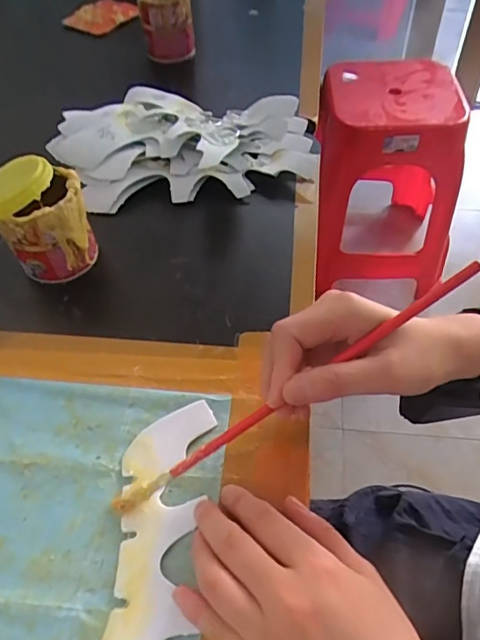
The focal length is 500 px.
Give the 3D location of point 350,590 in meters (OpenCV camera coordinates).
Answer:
(0.054, 0.133, 0.241)

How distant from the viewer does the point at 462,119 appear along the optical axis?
1.09 meters

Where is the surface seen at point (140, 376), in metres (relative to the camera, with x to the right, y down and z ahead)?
(-0.072, 0.041, 0.365)

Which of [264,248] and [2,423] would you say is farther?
[264,248]

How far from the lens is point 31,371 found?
36.9cm

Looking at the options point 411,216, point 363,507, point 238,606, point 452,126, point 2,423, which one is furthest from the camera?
point 411,216

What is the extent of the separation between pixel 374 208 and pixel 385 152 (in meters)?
0.67

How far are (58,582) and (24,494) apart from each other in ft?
0.20

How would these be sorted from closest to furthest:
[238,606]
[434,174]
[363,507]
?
[238,606] → [363,507] → [434,174]

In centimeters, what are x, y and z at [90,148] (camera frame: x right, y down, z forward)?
(-14.3, -16.4, 48.7)

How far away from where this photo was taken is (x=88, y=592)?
278 millimetres

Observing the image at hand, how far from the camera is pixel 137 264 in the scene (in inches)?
17.14

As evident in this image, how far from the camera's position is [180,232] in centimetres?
45.6

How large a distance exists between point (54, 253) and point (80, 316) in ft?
0.17

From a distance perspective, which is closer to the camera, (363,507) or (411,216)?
(363,507)

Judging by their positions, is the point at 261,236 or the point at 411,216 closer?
the point at 261,236

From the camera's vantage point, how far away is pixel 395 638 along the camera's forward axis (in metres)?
0.24

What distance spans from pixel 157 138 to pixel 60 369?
25.0cm

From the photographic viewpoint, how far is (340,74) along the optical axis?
3.574ft

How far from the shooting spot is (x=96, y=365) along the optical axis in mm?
372

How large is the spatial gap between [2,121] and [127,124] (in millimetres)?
319

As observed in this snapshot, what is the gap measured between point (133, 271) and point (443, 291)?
26.0cm

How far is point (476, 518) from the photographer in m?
0.49
